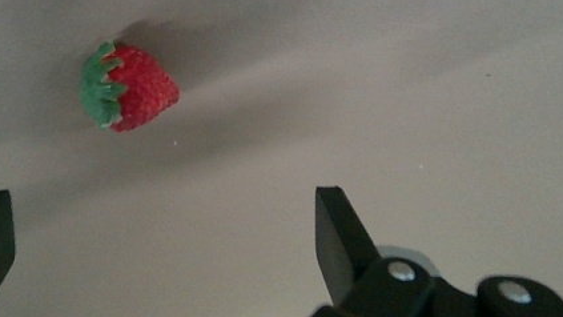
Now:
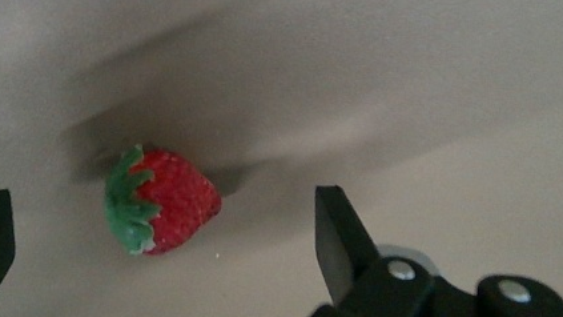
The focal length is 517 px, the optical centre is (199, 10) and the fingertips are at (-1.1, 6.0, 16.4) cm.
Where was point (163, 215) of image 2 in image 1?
[130, 93]
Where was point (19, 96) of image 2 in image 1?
[6, 9]
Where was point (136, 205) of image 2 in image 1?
[107, 85]
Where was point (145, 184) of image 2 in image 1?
[115, 69]
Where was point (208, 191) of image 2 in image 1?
[168, 81]
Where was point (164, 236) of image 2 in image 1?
[130, 111]
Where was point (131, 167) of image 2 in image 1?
[103, 57]
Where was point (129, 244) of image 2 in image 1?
[100, 119]
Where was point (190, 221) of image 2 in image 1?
[152, 101]
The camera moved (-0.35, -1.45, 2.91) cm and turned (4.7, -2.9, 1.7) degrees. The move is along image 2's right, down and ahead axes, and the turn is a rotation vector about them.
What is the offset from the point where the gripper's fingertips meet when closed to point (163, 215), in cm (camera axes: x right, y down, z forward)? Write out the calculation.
Same point in image 1: (130, 93)
Lens distortion: small
With the camera's turn undone = (130, 93) rotated by (-4.7, 2.9, -1.7) degrees = (159, 138)
Shift in y = 138 − 215 = -77 px
Pixels from centre = 138 − 10 = 128 px
Depth = (focal length × move down − pixels from centre × move ahead) / shift = (517 × (-1.45) − 128 × 2.91) / (-77) = (-749.65 − 372.48) / (-77) = -1122.13 / (-77) = 14.6 cm
Right of the camera = (x − centre x) × depth / focal length = (163 − 199) × 14.6 / 517 = -1.0 cm
Down from the camera = (y − centre y) × depth / focal length = (215 − 10) × 14.6 / 517 = 5.8 cm
Offset = (right, down, depth) − fingertips = (-1.0, 5.8, 14.6) − (-1.1, 6.0, 16.4) = (0.1, -0.2, -1.8) cm
Would the fingertips close on that exact spot? yes
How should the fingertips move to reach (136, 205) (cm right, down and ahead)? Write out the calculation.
Same point in image 1: (107, 85)
Lens distortion: small
With the camera's turn undone = (107, 85) rotated by (-4.7, 2.9, -1.7) degrees = (135, 131)
Shift in y = 131 − 205 = -74 px
Pixels from centre = 131 − 10 = 121 px
Depth = (focal length × move down − pixels from centre × move ahead) / shift = (517 × (-1.45) − 121 × 2.91) / (-74) = (-749.65 − 352.11) / (-74) = -1101.76 / (-74) = 14.9 cm
Right of the camera = (x − centre x) × depth / focal length = (136 − 199) × 14.9 / 517 = -1.8 cm
Down from the camera = (y − centre y) × depth / focal length = (205 − 10) × 14.9 / 517 = 5.6 cm
Offset = (right, down, depth) − fingertips = (-1.8, 5.6, 14.9) − (-1.1, 6.0, 16.4) = (-0.7, -0.4, -1.5) cm
Would the fingertips close on that exact spot? yes
